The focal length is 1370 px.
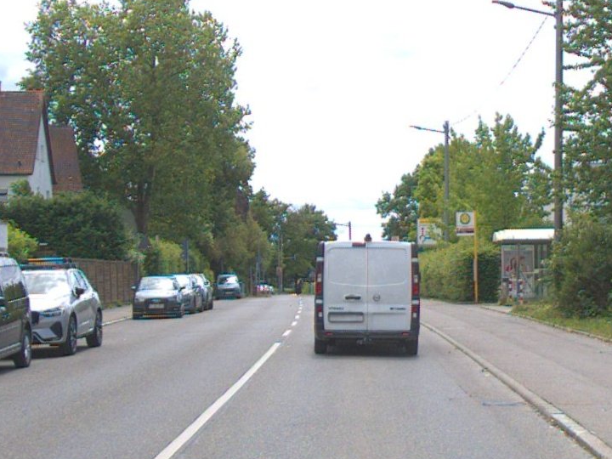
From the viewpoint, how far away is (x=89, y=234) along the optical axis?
66239mm

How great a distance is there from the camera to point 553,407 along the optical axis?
14448 mm

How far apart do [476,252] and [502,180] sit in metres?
4.83

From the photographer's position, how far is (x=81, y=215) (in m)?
67.1

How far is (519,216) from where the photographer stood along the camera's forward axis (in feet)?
198

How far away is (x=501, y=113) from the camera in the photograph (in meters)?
60.8

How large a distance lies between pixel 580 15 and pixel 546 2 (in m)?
1.10

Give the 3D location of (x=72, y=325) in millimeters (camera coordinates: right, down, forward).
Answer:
(-4412, 1748, 26394)

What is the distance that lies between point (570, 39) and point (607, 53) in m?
1.18

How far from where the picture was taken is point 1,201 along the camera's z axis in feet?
260

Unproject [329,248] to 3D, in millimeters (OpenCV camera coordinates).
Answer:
(401, 311, 23228)

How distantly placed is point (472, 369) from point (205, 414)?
293 inches

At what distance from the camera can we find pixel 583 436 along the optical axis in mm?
12106

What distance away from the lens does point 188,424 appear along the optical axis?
44.1 feet

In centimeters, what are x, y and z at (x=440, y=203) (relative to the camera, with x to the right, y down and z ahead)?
(758, -137, 7704)

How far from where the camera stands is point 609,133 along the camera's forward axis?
1387 inches

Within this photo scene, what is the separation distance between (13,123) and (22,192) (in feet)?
43.1
